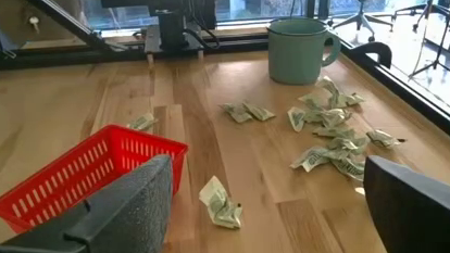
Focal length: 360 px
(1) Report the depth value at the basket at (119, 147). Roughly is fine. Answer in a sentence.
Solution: The camera is 418 mm from the basket at (119, 147).
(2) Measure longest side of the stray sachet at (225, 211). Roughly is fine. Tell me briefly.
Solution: About 54 mm, I think.
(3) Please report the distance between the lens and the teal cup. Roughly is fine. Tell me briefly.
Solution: 602 mm, roughly.
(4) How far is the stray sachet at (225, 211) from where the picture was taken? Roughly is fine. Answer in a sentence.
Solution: The camera is 376 mm from the stray sachet at (225, 211).
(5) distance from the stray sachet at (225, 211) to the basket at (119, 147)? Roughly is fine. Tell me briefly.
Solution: Somewhere around 148 mm.
